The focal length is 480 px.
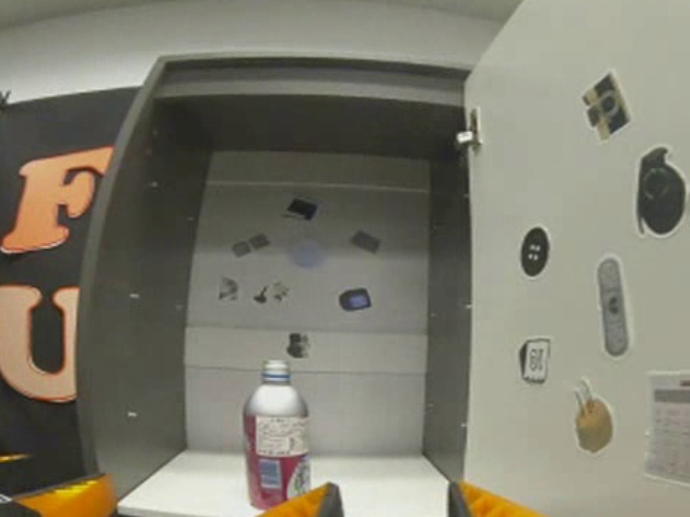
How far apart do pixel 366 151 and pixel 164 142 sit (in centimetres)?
37.6

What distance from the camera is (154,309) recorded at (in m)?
0.603

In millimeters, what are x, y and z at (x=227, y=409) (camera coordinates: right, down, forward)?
(-193, 269, 730)

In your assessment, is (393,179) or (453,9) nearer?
(393,179)

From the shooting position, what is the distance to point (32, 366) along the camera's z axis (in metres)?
0.887

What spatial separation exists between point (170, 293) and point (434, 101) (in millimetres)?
467

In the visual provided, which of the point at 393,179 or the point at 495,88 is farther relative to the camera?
the point at 393,179

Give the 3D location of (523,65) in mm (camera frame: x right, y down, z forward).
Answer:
(158, -211, 396)

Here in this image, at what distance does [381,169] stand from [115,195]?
51.6cm

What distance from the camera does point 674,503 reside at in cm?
16.0

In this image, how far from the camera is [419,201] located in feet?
2.789

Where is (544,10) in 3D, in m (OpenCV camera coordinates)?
(0.165, -0.257, 0.348)

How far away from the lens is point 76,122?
1054 mm

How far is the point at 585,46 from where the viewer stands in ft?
0.940

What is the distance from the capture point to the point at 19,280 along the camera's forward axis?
0.930m

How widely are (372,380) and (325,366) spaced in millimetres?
81

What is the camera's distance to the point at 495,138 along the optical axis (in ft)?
1.536

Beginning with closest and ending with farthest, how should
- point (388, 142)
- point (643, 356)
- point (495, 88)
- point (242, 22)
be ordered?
1. point (643, 356)
2. point (495, 88)
3. point (388, 142)
4. point (242, 22)

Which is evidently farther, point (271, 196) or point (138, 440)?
point (271, 196)

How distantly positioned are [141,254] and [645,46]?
542mm

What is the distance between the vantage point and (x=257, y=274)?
0.790m

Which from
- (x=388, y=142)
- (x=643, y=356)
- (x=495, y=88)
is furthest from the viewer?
(x=388, y=142)

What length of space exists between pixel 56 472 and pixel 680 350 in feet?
3.773
